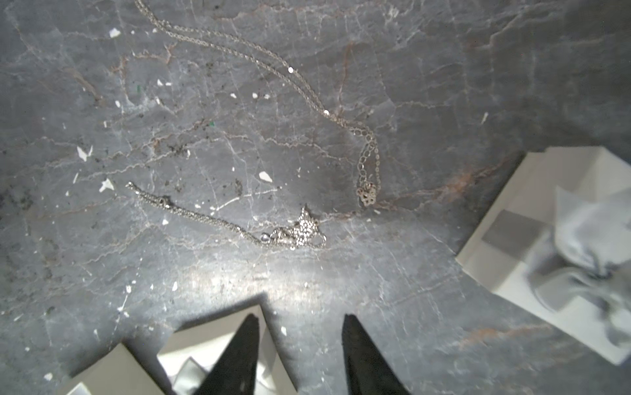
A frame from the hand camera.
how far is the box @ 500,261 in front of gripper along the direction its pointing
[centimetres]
3.1 centimetres
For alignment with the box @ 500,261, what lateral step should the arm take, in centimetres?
10.1 centimetres right
